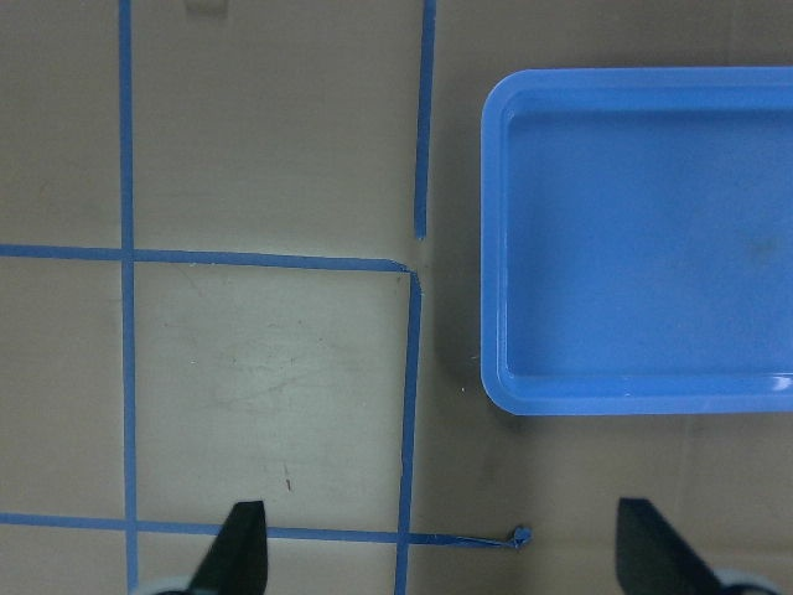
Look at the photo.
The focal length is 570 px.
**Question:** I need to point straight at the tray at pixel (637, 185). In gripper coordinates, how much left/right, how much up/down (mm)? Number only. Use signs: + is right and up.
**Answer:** 178, 115

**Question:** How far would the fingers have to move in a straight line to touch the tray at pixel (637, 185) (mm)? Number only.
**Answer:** 385

